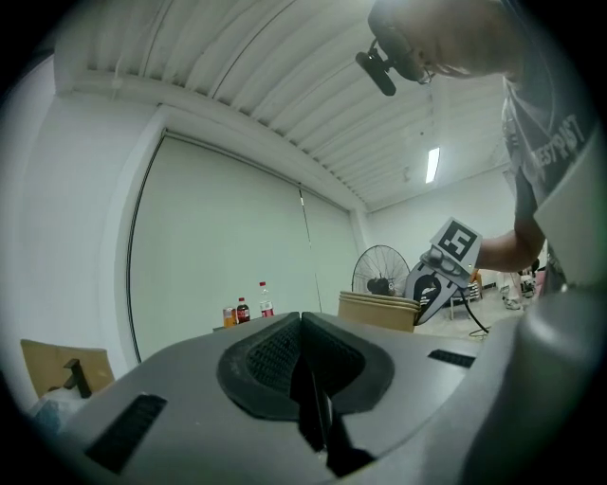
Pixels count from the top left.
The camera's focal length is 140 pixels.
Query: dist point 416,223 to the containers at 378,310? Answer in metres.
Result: 4.18 metres.
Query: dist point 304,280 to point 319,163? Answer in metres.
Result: 1.84 metres.
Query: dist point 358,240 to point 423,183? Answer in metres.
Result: 2.39 metres.
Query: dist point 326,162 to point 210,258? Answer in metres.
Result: 2.17 metres.
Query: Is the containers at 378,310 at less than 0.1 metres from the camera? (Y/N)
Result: N.
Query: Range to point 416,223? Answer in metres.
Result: 3.18 metres.
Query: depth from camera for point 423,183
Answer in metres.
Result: 2.92 metres.
